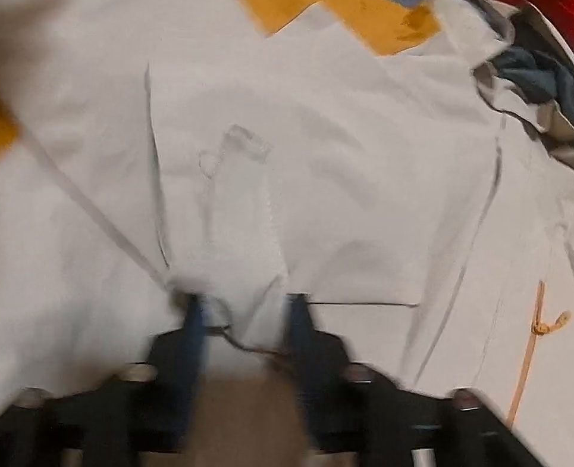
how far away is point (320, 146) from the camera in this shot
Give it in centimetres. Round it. Somewhere near 15 cm.
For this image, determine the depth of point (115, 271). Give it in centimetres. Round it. 11 cm or so.
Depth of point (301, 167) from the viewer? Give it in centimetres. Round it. 14 cm or so.
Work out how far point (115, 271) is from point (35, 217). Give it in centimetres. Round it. approx 3 cm
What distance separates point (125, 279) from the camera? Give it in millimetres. I'd estimate 107 mm.
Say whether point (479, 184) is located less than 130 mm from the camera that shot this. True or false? false
